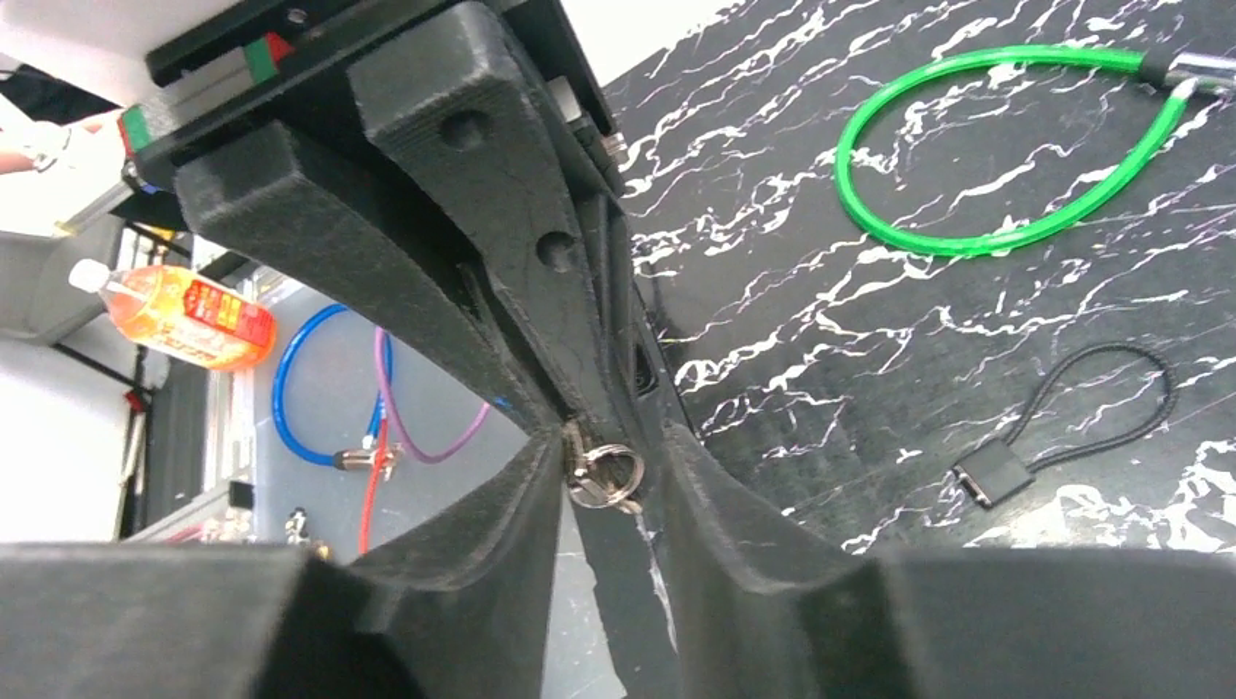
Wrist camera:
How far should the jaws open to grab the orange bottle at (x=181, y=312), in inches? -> Best guess: 3.9 in.
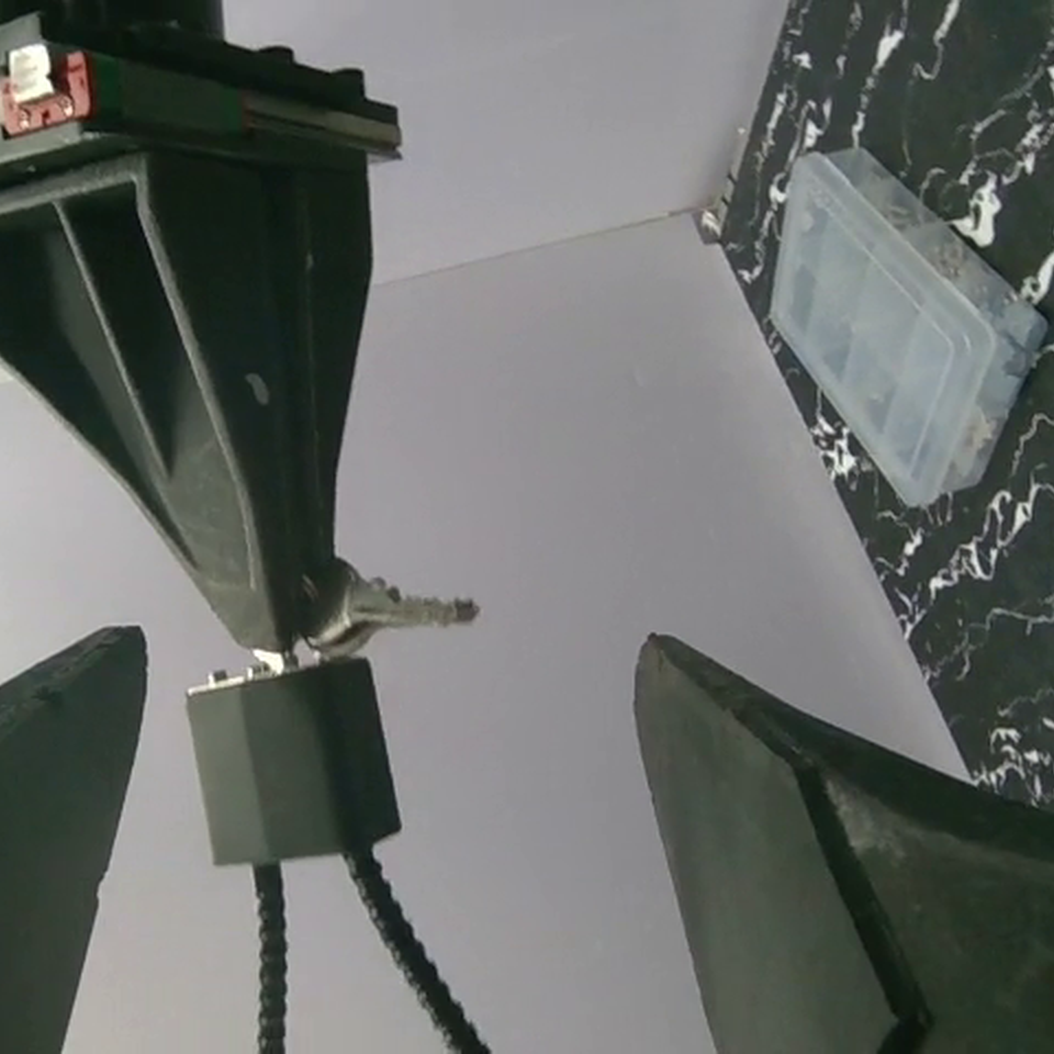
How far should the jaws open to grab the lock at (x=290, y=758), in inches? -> Best guess: 1.3 in.
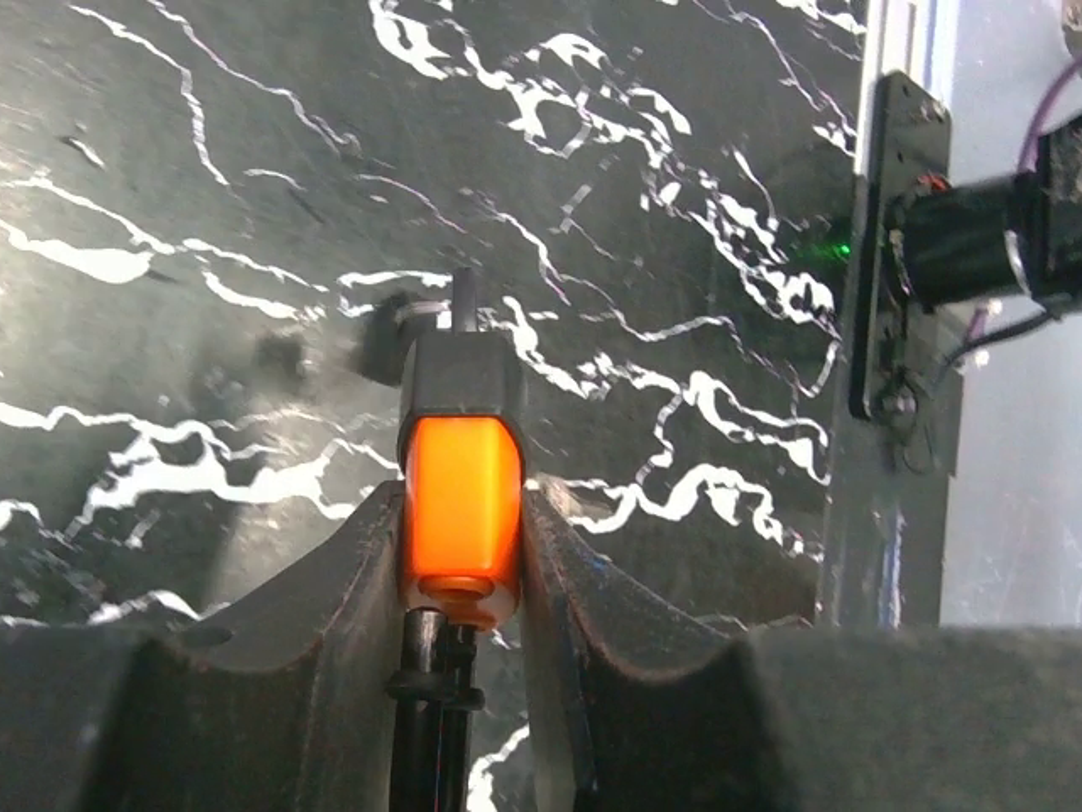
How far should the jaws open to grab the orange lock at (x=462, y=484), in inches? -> Best guess: 0.7 in.
